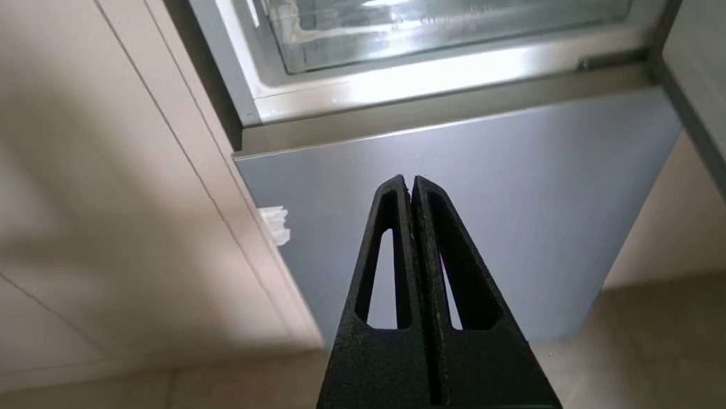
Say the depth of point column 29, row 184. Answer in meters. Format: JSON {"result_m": 0.713}
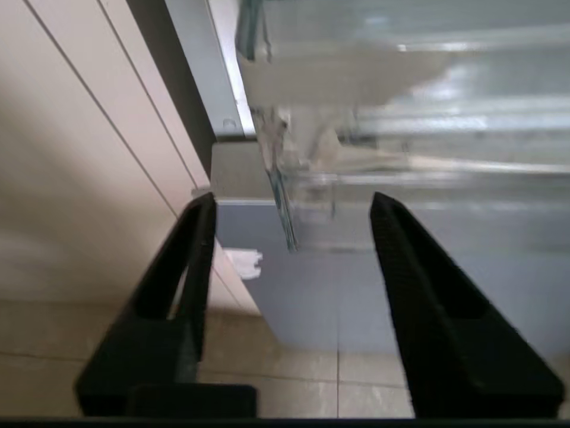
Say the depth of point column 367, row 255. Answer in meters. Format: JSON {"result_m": 0.398}
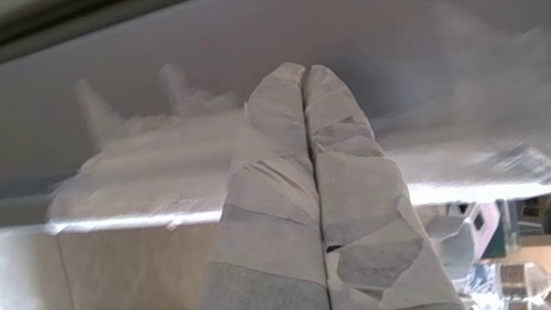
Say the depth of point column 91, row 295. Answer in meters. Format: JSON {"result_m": 1.376}
